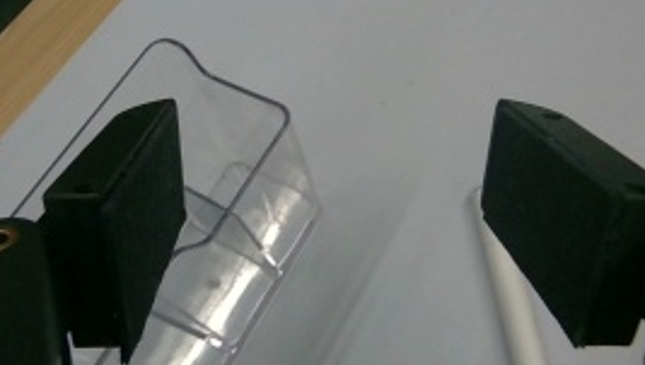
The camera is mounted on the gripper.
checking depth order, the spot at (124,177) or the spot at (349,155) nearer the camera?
The spot at (124,177)

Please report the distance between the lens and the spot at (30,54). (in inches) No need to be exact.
About 15in

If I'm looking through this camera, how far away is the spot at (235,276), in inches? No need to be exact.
About 9in

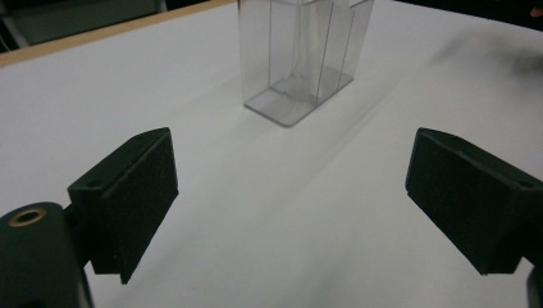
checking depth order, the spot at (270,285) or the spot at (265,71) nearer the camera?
The spot at (270,285)

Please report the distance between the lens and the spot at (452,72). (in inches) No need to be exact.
About 13in

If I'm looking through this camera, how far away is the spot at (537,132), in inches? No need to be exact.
About 10in

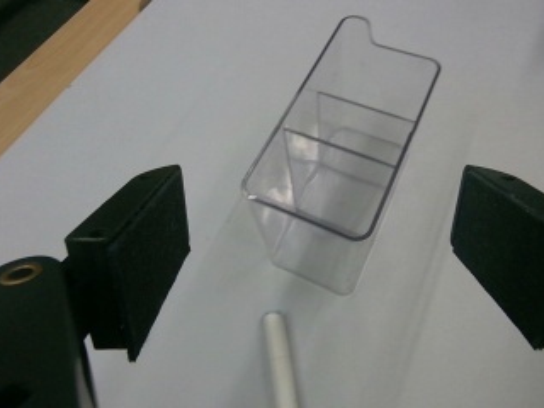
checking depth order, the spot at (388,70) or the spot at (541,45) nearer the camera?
The spot at (388,70)

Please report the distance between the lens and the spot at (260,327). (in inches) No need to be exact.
About 10in

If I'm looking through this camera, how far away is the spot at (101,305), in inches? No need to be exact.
About 3in

